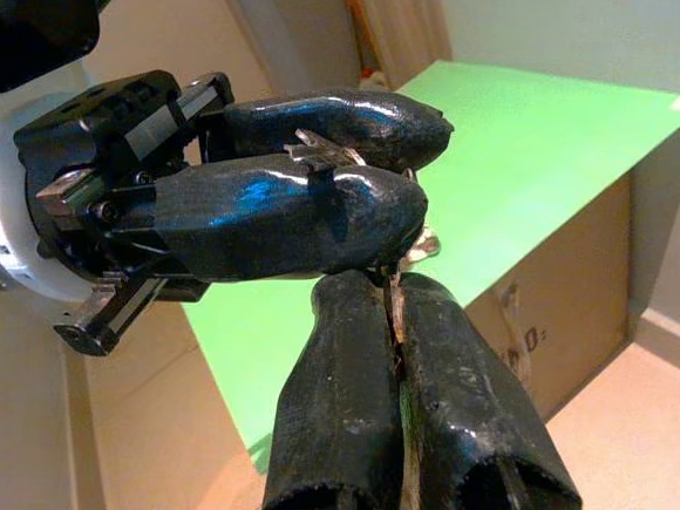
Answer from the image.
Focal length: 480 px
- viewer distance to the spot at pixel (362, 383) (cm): 6.2
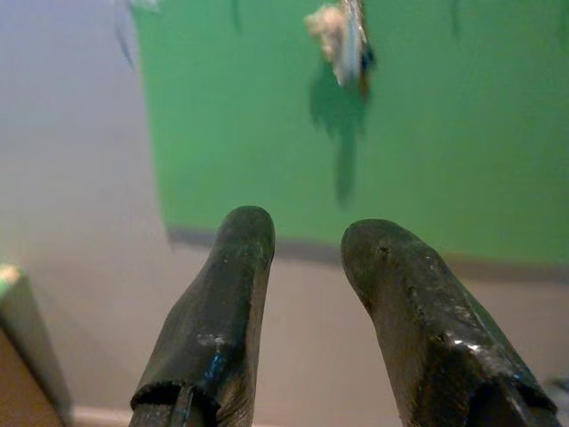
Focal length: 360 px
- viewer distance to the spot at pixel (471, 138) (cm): 35.9
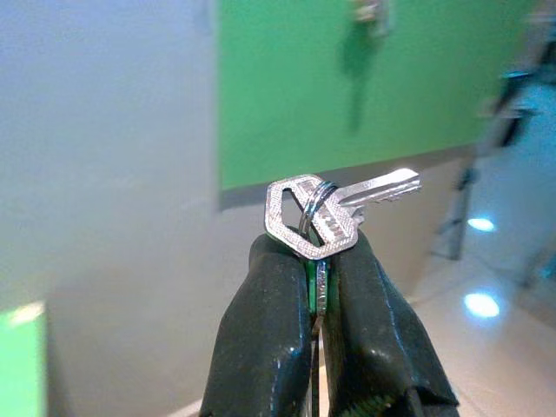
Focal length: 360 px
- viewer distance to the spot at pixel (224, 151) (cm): 45.5
